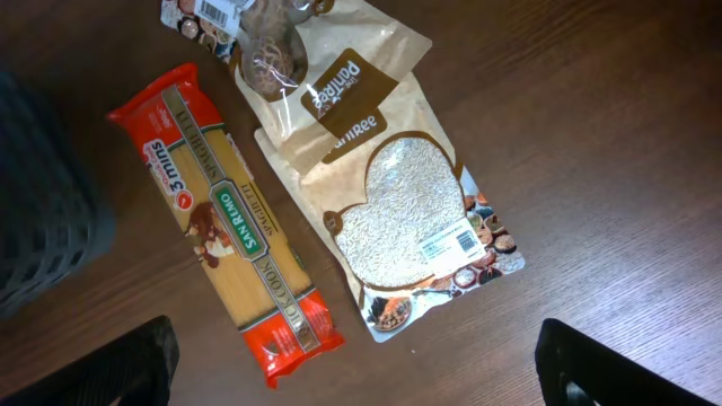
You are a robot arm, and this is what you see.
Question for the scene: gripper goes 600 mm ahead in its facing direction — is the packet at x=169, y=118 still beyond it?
no
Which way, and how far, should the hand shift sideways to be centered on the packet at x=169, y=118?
7.0 in to the left
